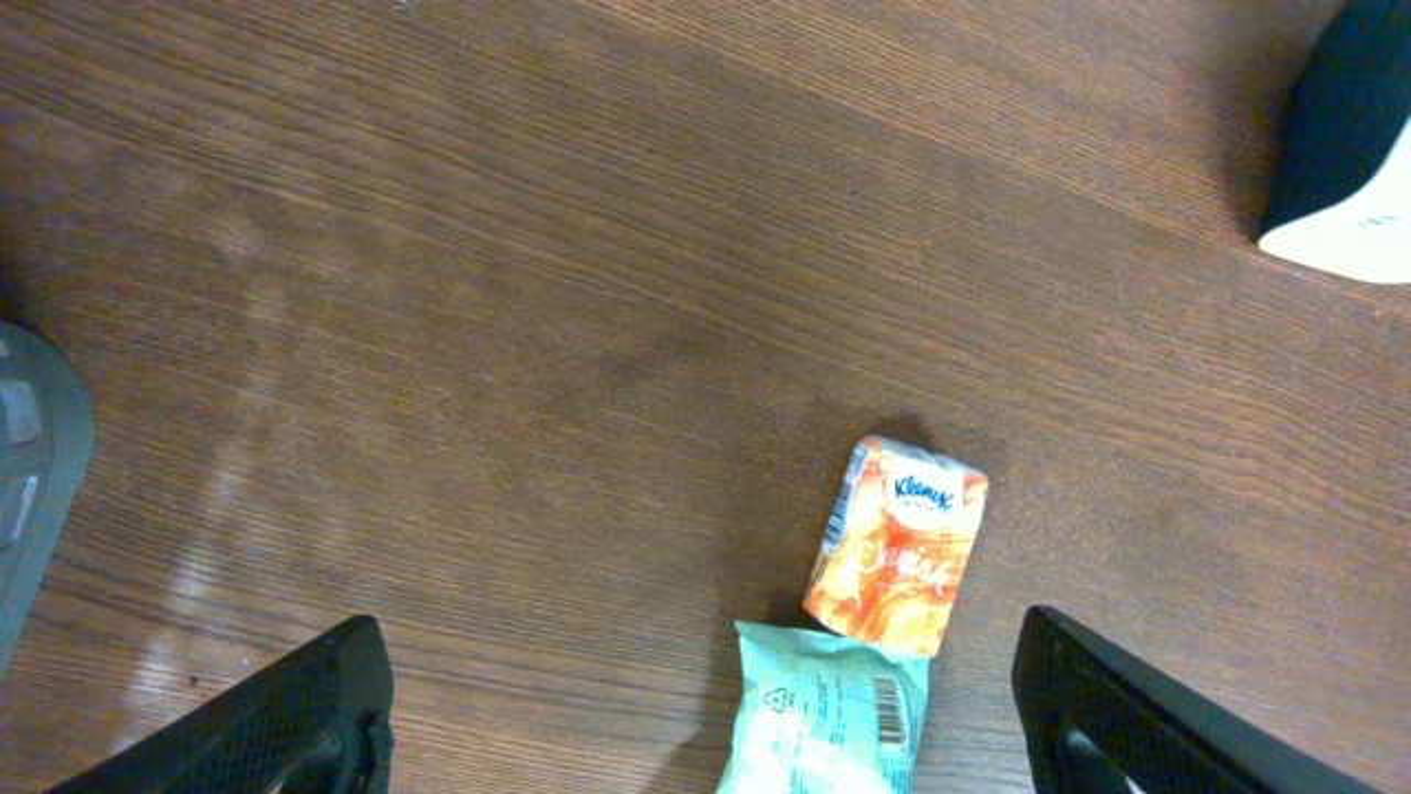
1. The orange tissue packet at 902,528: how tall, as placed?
It stands 0.030 meters high.
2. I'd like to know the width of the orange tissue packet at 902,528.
Maybe 0.056 meters.
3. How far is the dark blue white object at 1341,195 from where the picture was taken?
About 0.288 meters.
